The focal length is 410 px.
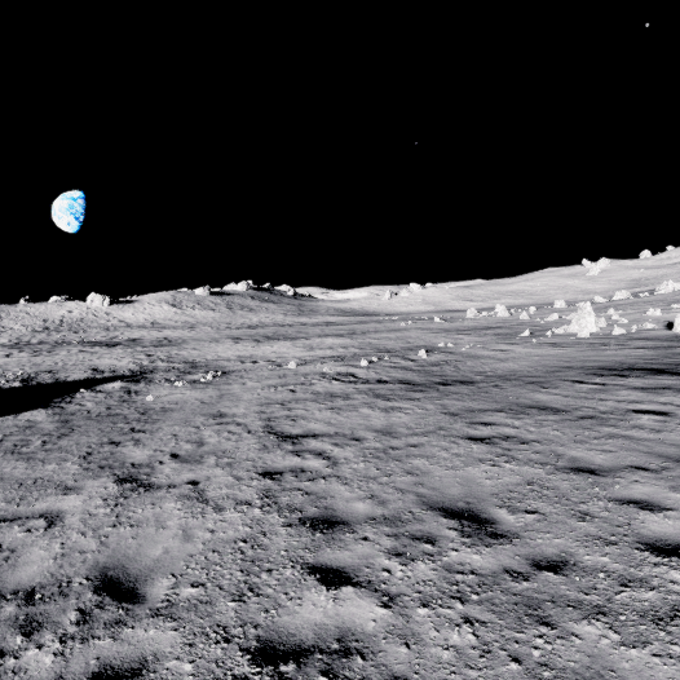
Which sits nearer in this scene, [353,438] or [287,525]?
[287,525]

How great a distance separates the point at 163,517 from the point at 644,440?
8.34m

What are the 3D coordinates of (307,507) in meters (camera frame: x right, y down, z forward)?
(-0.46, 2.45, 6.16)

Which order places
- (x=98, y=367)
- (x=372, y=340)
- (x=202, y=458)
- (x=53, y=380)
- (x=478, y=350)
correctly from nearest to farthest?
1. (x=202, y=458)
2. (x=478, y=350)
3. (x=53, y=380)
4. (x=98, y=367)
5. (x=372, y=340)

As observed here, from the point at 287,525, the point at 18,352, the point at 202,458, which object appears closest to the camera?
the point at 287,525

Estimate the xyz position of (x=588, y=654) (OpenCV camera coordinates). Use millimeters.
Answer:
(1961, 2472, 3164)

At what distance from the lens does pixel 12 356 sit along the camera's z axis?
3696 cm

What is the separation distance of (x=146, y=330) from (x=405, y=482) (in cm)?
5910

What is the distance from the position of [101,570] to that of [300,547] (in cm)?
234

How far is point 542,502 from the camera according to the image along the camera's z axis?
18.2ft

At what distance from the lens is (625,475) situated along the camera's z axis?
239 inches

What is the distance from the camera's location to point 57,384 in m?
22.3

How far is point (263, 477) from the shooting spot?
747 centimetres

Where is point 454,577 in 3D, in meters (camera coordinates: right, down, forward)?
(1.20, 2.46, 4.25)

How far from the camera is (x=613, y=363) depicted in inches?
588

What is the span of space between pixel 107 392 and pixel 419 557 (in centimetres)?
1889

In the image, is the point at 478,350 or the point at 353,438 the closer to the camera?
the point at 353,438

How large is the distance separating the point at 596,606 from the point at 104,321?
75.2m

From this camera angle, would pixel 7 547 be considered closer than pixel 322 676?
No

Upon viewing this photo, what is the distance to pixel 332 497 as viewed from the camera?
6399 mm

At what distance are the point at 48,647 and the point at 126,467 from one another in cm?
520

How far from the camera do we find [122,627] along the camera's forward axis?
13.6 feet

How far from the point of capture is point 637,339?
2094 centimetres
